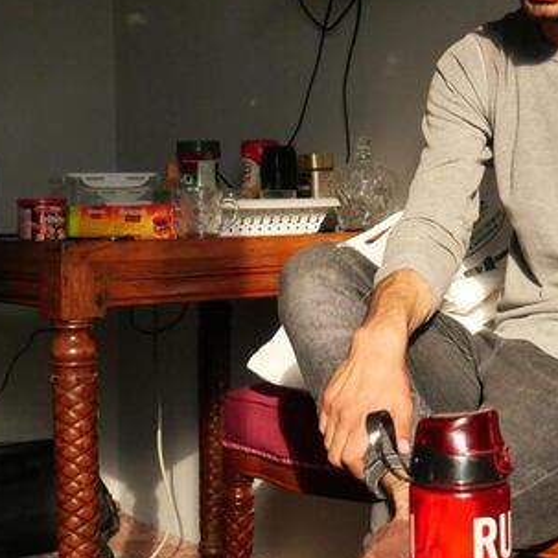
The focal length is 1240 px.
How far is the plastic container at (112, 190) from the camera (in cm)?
201.0
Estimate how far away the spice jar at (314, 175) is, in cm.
230.9
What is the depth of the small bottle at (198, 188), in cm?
209.4
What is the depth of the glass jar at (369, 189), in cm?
228.3
